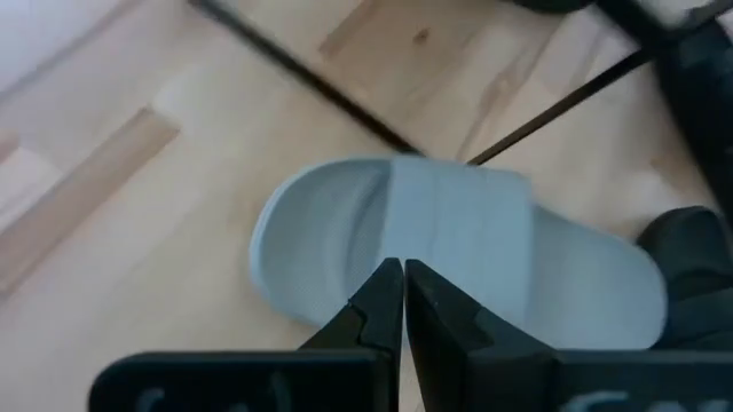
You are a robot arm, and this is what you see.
> Estimate the distance between the camera and the point at (x=203, y=54). Roughly is fine.
9 inches.
> Say whether the point at (x=217, y=199) is located less than 5.4 inches from the camera that shot this. Answer yes or no.
No.
> the point at (x=25, y=174) vs the point at (x=451, y=322), which is further away
The point at (x=25, y=174).
